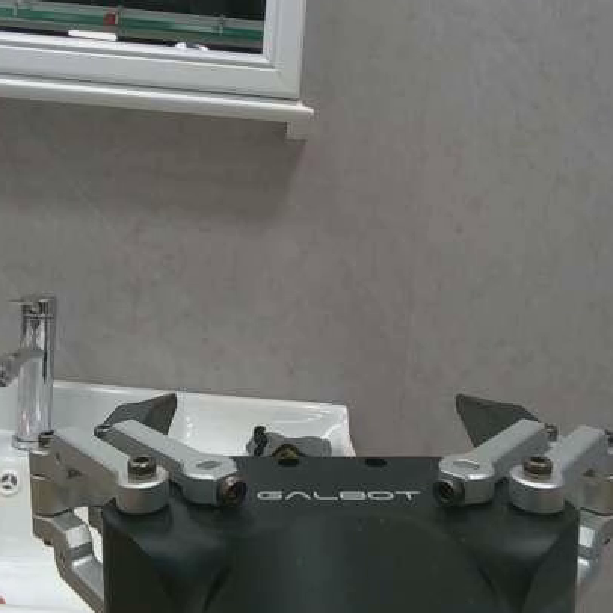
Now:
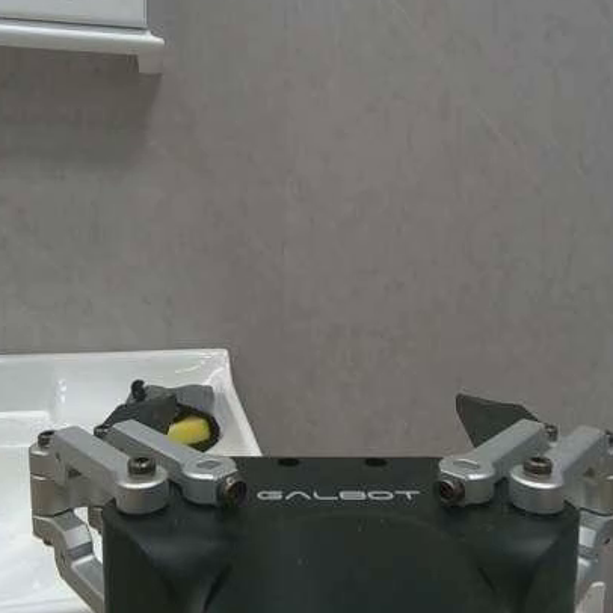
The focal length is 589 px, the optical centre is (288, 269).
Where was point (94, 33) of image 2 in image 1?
[252, 104]
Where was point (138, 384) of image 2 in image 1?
[260, 429]
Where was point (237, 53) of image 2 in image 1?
[378, 123]
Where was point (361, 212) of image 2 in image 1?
[491, 281]
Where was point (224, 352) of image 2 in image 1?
[343, 409]
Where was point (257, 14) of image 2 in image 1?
[399, 88]
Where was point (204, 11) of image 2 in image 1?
[350, 84]
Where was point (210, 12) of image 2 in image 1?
[355, 86]
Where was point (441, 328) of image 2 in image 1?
[571, 408]
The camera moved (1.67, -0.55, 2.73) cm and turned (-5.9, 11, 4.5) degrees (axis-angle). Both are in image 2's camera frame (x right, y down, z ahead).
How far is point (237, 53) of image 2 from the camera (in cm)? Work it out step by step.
Same point in image 1: (378, 123)
Lens distortion: small
Corrected for the turn = (378, 123) rotated by (5.9, -11, -4.5) degrees = (251, 56)
Disparity in x = 251 − 237 = 14 px
Pixels from centre = 251 − 288 = -37 px
Depth = (focal length × move right − pixels from centre × move ahead) / disparity = (589 × 1.67 − (-37) × 2.73) / 14 = (983.63 − (-101.01)) / 14 = 1084.64 / 14 = 77.5 cm
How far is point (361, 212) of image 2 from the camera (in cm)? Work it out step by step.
Same point in image 1: (491, 281)
Lens distortion: small
Corrected for the turn = (491, 281) rotated by (5.9, -11, -4.5) degrees = (370, 210)
Disparity in x = 370 − 361 = 9 px, too small to triangulate
Estimated depth ≈ 81.7 cm
